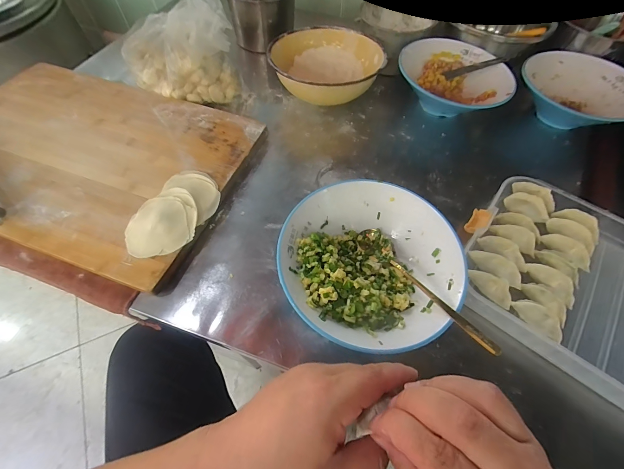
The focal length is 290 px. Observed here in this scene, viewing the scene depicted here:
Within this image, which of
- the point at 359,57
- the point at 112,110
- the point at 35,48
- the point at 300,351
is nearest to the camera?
the point at 300,351

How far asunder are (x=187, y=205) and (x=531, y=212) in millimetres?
476

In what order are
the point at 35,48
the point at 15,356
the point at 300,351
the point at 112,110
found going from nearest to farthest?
1. the point at 300,351
2. the point at 112,110
3. the point at 35,48
4. the point at 15,356

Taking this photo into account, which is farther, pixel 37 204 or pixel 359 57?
pixel 359 57

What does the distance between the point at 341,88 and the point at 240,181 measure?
9.79 inches

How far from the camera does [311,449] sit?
0.562 ft

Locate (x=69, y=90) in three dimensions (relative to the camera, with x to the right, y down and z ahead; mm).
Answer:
(-443, -262, 525)

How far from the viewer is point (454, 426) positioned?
155 millimetres

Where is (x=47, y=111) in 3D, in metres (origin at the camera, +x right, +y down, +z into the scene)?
(-0.454, -0.212, 0.495)

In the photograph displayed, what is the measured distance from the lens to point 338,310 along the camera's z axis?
0.29m

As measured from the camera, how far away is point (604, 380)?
0.30 m

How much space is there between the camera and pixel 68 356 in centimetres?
108.7

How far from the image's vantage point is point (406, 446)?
164mm

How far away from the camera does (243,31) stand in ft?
2.12

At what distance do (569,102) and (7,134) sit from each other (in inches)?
39.24

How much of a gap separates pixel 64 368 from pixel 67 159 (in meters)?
1.04

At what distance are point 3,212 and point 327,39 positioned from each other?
0.59m

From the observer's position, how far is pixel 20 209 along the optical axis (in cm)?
38.6

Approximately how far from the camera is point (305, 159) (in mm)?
475

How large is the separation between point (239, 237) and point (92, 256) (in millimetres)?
176

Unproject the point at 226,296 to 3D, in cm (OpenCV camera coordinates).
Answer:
(-10.4, 7.6, 35.2)

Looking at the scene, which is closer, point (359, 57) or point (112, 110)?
point (112, 110)

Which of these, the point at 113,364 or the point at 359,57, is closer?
the point at 113,364
